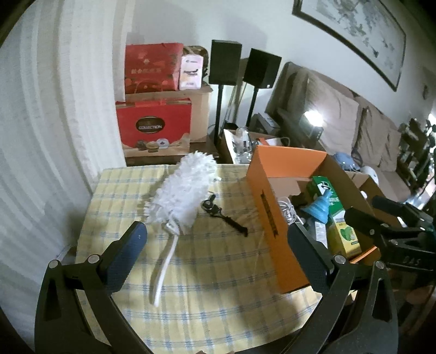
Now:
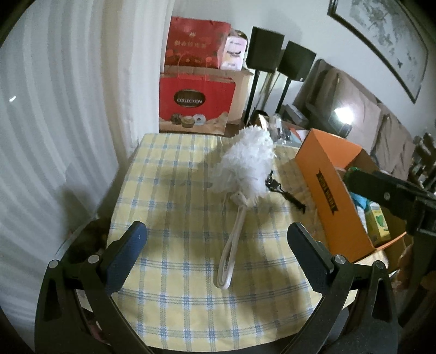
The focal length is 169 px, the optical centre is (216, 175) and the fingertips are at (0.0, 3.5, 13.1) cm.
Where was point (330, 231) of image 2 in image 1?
[275, 254]
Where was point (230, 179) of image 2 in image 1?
[159, 212]
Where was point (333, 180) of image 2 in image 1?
[272, 203]
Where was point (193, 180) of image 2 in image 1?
[136, 212]
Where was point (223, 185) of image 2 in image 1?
[155, 217]
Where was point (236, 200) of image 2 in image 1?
[169, 229]
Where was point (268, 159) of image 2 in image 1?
[202, 187]
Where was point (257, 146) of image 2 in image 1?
[192, 175]
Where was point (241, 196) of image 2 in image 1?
[172, 226]
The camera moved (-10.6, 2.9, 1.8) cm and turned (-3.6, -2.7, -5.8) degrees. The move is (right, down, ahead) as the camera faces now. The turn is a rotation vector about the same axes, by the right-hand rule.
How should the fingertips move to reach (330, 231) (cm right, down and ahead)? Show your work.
Match in image 1: (275, 254)
Lens distortion: too large to triangulate
Estimated depth ~ 24.2 cm
Right of the camera ~ 20.6 cm
Down from the camera ~ 10.1 cm
Offset = (right, down, depth) - fingertips = (20.6, 10.1, 24.2) - (0.0, 3.5, 13.1) = (20.6, 6.6, 11.1) cm
Is that point where the fingertips would close? no
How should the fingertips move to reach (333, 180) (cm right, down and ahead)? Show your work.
Match in image 1: (272, 203)
Lens distortion: too large to triangulate
Estimated depth ~ 24.8 cm
Right of the camera ~ 20.9 cm
Down from the camera ~ 0.9 cm
Offset = (right, down, depth) - fingertips = (20.9, 0.9, 24.8) - (0.0, 3.5, 13.1) = (20.9, -2.6, 11.7) cm
Is that point where the fingertips would close? no
